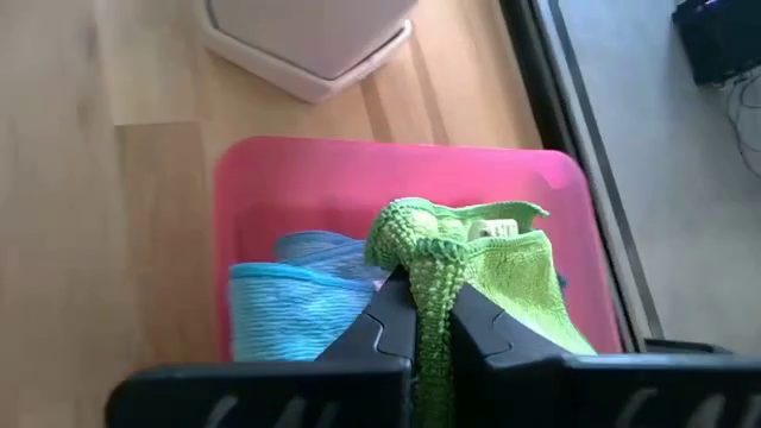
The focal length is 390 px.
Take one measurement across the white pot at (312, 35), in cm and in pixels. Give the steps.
Real span ~ 10.7 cm
Opposite edges: (214, 51), (392, 51)
Span in the image = 392 - 214 = 178 px
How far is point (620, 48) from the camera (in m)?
1.900
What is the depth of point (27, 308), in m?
0.157
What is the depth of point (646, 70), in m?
1.935
